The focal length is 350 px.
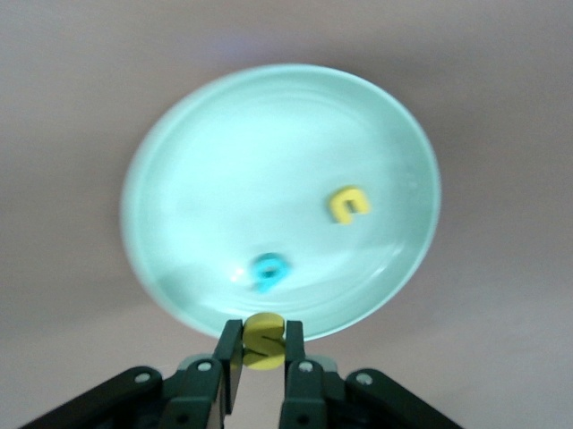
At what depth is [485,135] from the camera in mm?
241

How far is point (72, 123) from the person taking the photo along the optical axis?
197 mm

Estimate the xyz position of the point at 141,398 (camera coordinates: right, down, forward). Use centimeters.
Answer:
(-4.4, 5.5, 10.3)

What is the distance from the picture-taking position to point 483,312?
32.5 centimetres

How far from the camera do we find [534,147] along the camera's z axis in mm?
251

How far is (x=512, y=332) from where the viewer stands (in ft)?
1.137

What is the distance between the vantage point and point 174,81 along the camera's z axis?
195mm

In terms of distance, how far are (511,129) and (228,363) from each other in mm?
242

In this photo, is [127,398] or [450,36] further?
[450,36]

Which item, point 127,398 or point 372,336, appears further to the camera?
point 372,336

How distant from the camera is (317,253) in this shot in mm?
260

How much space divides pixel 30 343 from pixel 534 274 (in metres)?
0.426

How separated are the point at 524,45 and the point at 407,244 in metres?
0.147

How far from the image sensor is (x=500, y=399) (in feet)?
1.321

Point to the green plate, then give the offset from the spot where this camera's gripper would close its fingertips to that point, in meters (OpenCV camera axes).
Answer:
(215, 161), offset (-0.035, -0.094, 0.052)

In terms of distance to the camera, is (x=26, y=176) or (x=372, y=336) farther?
(x=372, y=336)

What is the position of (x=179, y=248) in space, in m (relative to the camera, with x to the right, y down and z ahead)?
(-0.074, 0.022, 0.235)

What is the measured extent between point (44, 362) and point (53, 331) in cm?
3.5
